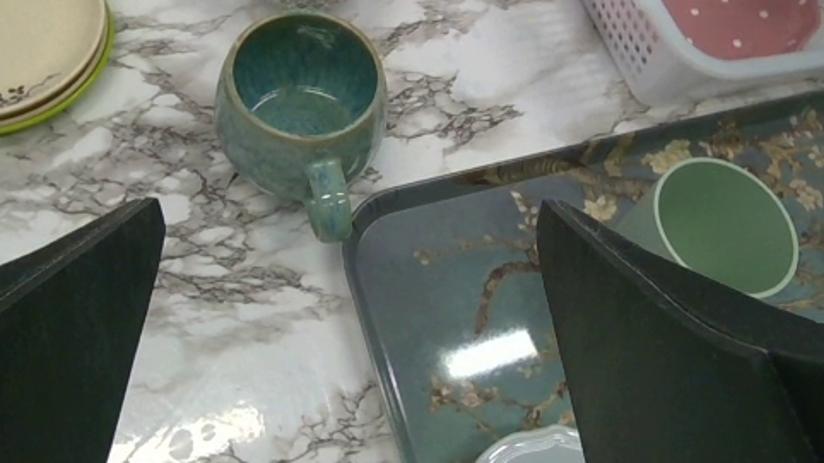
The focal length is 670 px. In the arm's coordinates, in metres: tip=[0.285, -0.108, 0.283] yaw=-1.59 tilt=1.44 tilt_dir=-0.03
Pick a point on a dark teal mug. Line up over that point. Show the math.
Dark teal mug: pixel (301, 98)
Going straight down, the gripper lands at: (297, 420)
Error right in the picture ≈ -0.011 m
Error up in the picture ≈ 0.202 m
Picture right, in the arm's axes = (cos(yaw), sin(yaw)) = (cos(-1.59), sin(-1.59)) = (-0.019, -1.000)
Picture up, in the arm's axes = (-sin(yaw), cos(yaw)) = (1.000, -0.019)
Move = error right × picture right + error up × picture up = -0.011 × (-0.019, -1.000) + 0.202 × (1.000, -0.019) = (0.202, 0.007) m
Target = tip + move = (0.285, -0.108) + (0.202, 0.007) = (0.487, -0.101) m
Distance to move = √(0.202² + 0.007²) = 0.202 m
Already lined up (within 0.02 m)? 0.202 ≥ 0.02, so no
